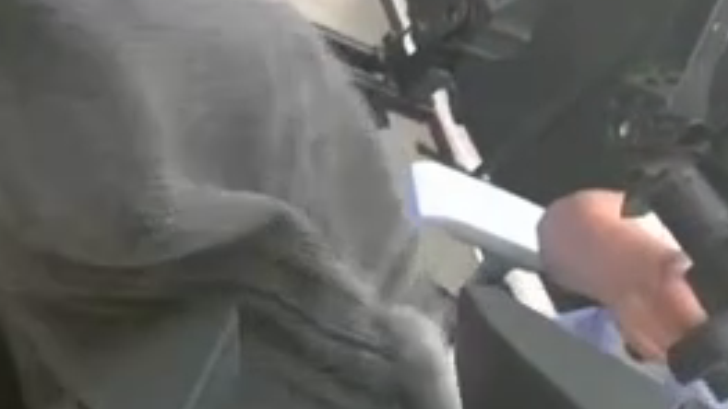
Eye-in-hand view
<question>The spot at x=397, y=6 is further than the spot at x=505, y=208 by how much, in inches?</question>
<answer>74.4</answer>
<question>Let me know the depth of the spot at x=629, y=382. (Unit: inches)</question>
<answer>3.2</answer>
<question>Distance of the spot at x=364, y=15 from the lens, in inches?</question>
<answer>113.4</answer>
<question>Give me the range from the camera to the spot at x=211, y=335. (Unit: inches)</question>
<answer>3.5</answer>
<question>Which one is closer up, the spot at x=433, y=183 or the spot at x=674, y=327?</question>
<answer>spot at x=674, y=327</answer>
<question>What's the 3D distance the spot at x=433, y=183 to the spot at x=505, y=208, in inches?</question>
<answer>4.4</answer>
